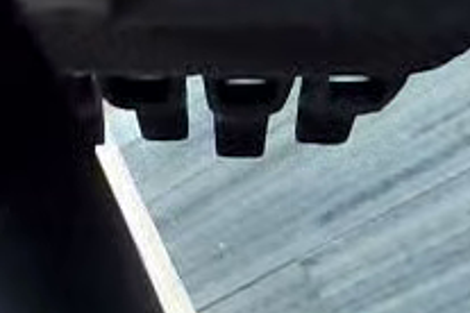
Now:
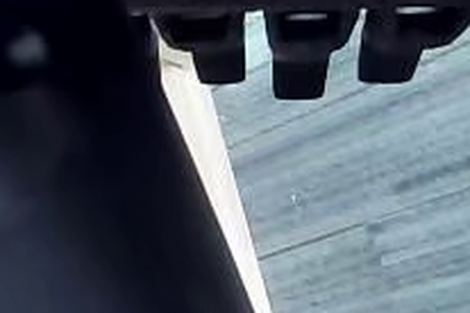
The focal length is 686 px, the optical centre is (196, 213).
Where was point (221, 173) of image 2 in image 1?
[146, 231]
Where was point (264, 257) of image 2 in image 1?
[203, 308]
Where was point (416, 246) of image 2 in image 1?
[352, 274]
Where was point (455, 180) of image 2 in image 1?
[376, 204]
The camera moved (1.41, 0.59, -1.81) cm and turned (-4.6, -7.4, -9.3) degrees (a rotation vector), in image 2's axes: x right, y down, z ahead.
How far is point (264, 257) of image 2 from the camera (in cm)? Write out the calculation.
Same point in image 1: (203, 308)
Lens distortion: small
Without the rotation = (203, 308) rotated by (4.6, 7.4, 9.3) degrees = (280, 260)
Parallax in x = 280 - 264 = 16 px
Pixels from centre = 280 - 196 = 84 px
Depth = (focal length × move right - pixels from centre × move ahead) / parallax = (686 × 1.41 - 84 × (-1.81)) / 16 = (967.26 - (-152.04)) / 16 = 1119.3 / 16 = 70.0 cm
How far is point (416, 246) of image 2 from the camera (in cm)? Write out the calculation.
Same point in image 1: (352, 274)
Lens distortion: small
Without the rotation = (352, 274) rotated by (4.6, 7.4, 9.3) degrees = (439, 253)
Parallax in x = 439 - 416 = 23 px
Pixels from centre = 439 - 196 = 243 px
Depth = (focal length × move right - pixels from centre × move ahead) / parallax = (686 × 1.41 - 243 × (-1.81)) / 23 = (967.26 - (-439.83)) / 23 = 1407.09 / 23 = 61.2 cm
